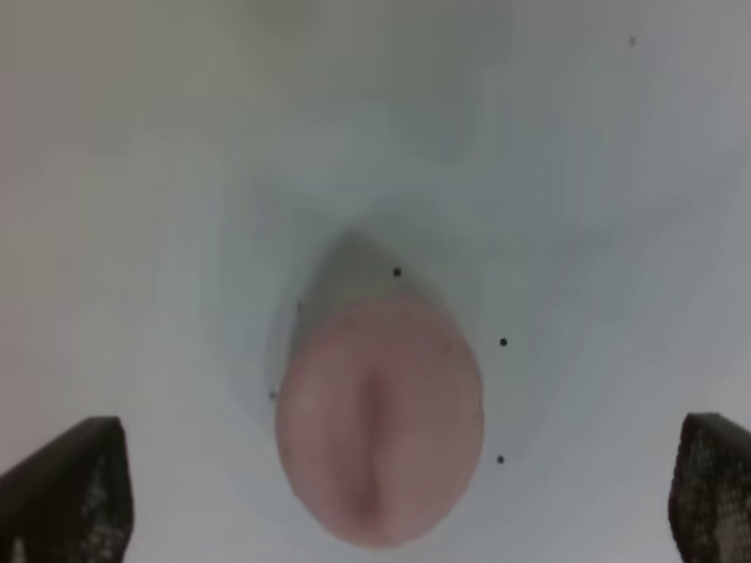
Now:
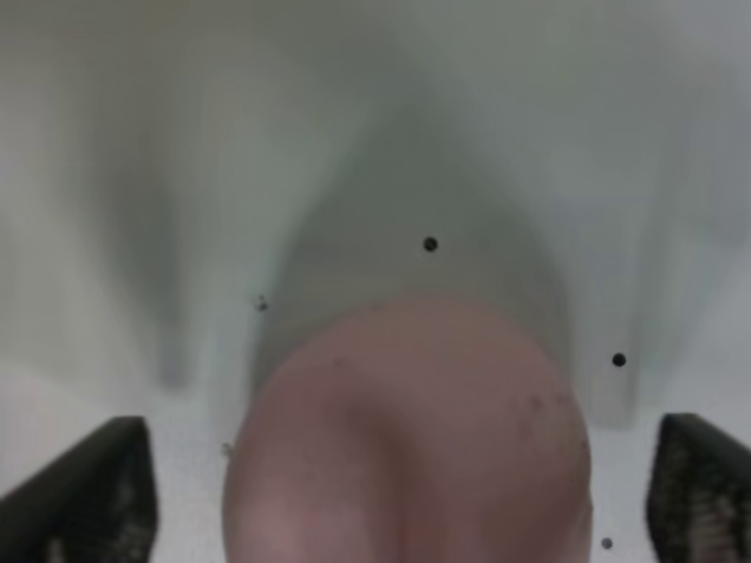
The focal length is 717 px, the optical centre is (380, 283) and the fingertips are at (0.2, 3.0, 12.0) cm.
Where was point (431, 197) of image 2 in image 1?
[399, 245]
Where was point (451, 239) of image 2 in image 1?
[409, 269]
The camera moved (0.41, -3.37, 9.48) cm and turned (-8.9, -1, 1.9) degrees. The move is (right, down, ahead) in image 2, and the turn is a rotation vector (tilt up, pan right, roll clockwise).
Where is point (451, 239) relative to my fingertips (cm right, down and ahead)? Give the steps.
In image 1: (409, 269)
Lens distortion: small
Without the rotation = (409, 269) rotated by (8.9, 1, -1.9) degrees = (420, 155)
Disparity in y = 155 - 239 = -84 px
Pixels from centre = 155 - 283 = -128 px
Depth = (focal length · move down - pixels from centre · move ahead) / disparity = (717 · (-3.37) - (-128) · 9.48) / (-84) = (-2416.29 - (-1213.44)) / (-84) = -1202.85 / (-84) = 14.3 cm
Right of the camera = (x - centre x) · depth / focal length = (451 - 380) · 14.3 / 717 = 1.4 cm
Down from the camera = (y - centre y) · depth / focal length = (239 - 283) · 14.3 / 717 = -0.9 cm
From the fingertips = (right, down, depth) - fingertips = (1.4, -0.9, 14.3) - (0.2, 3.0, 12.0) = (1.2, -3.9, 2.3) cm
Between the fingers? no
